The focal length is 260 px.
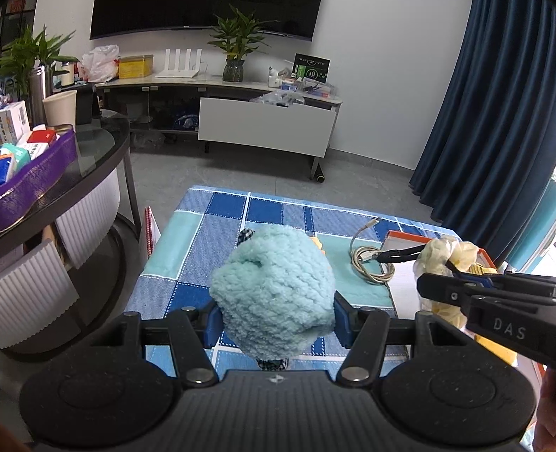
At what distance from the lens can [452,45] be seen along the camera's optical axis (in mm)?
1040

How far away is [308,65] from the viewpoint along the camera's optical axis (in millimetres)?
1180

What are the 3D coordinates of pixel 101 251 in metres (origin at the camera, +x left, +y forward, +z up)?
(0.546, 0.688, -0.071)

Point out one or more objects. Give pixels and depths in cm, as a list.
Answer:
- tabletop (230,211): 38.6 cm

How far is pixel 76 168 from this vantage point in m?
0.33

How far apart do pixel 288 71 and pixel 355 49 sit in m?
0.40

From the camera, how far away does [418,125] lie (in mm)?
1412

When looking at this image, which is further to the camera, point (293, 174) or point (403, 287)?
point (293, 174)

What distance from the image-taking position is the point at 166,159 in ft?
4.03

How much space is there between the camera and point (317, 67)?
1182mm

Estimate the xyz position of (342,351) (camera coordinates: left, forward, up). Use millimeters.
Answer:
(-64, 236, -123)

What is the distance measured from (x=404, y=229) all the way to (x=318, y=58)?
1.13m

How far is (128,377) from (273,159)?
1.42m

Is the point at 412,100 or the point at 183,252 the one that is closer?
the point at 183,252

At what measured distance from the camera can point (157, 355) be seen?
19.9 centimetres

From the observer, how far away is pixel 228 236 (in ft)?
1.12

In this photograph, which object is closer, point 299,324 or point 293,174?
point 299,324

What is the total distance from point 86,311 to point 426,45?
1915 millimetres
